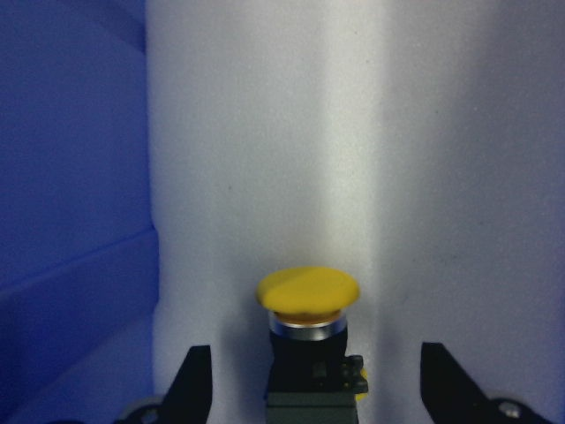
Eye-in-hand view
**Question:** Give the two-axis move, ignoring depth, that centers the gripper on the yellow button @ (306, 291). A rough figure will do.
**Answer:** 0 cm to the left, 3 cm up

